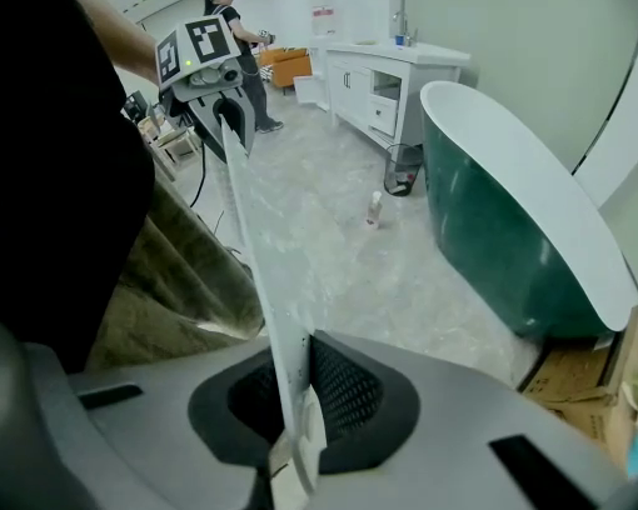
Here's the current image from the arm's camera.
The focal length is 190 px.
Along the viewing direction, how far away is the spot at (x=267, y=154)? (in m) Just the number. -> 1.62
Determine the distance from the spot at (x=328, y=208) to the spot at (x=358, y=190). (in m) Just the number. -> 0.26
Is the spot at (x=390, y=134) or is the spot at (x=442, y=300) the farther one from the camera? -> spot at (x=390, y=134)
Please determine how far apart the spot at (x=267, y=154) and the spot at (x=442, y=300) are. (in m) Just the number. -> 1.80
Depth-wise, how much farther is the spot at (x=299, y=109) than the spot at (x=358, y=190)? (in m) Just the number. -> 0.80
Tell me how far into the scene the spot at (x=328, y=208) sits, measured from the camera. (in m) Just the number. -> 1.23
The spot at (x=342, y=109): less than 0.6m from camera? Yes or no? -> no
